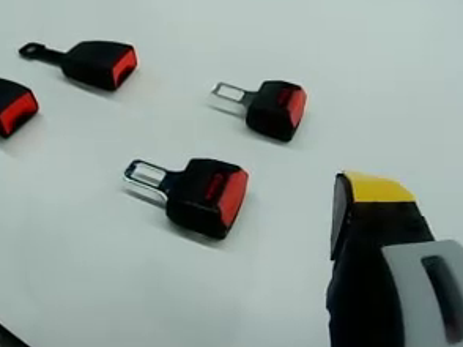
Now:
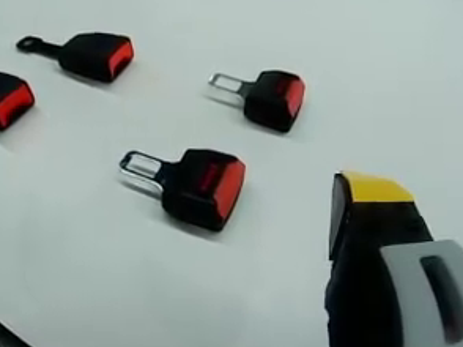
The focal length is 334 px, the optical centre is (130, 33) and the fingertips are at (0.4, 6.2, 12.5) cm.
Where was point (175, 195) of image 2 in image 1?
[179, 204]
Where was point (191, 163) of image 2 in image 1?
[195, 172]
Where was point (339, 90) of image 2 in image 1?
[339, 99]
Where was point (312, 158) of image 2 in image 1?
[313, 167]
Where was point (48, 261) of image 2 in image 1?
[52, 267]
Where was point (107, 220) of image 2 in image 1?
[112, 227]
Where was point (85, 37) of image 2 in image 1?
[89, 44]
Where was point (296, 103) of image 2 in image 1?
[298, 113]
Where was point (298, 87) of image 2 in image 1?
[300, 97]
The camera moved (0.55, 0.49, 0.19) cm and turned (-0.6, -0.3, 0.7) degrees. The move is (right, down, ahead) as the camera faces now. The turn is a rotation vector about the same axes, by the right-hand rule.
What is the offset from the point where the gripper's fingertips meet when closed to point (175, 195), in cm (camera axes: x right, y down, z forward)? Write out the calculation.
In image 1: (179, 204)
Lens distortion: too large to triangulate
Depth ≈ 19.5 cm
Right of the camera ≈ 2.9 cm
Down from the camera ≈ 10.4 cm
Offset = (right, down, depth) − fingertips = (2.9, 10.4, 19.5) − (0.4, 6.2, 12.5) = (2.5, 4.2, 7.0) cm
Between the fingers? no
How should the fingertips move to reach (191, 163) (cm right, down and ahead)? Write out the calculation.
In image 1: (195, 172)
Lens distortion: too large to triangulate
Depth ≈ 21.1 cm
Right of the camera ≈ 4.1 cm
Down from the camera ≈ 8.8 cm
Offset = (right, down, depth) − fingertips = (4.1, 8.8, 21.1) − (0.4, 6.2, 12.5) = (3.7, 2.6, 8.6) cm
Between the fingers? no
